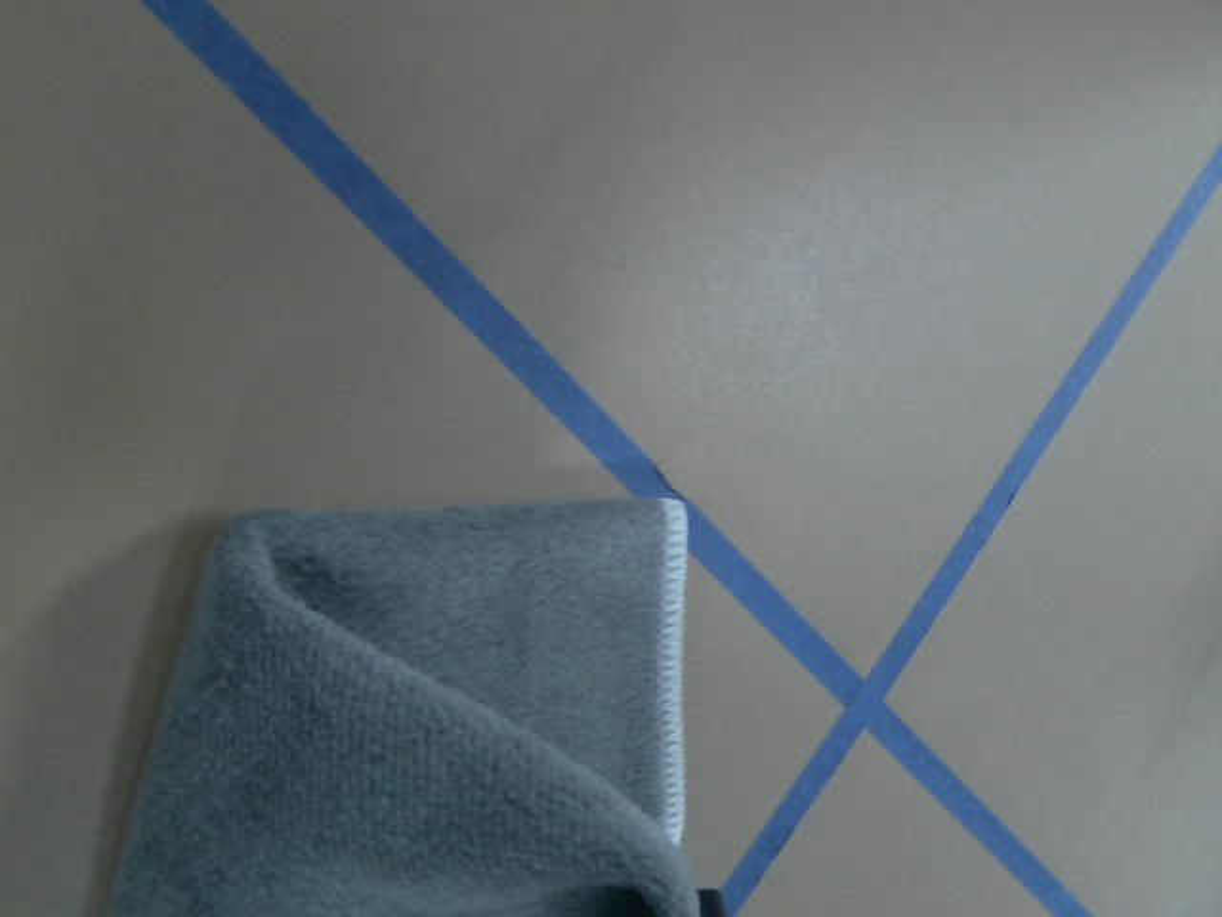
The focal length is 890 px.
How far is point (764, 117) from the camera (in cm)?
24.0
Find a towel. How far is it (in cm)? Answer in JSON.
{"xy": [422, 715], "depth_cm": 17.9}
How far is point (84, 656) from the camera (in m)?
0.181
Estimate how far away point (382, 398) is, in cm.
20.2
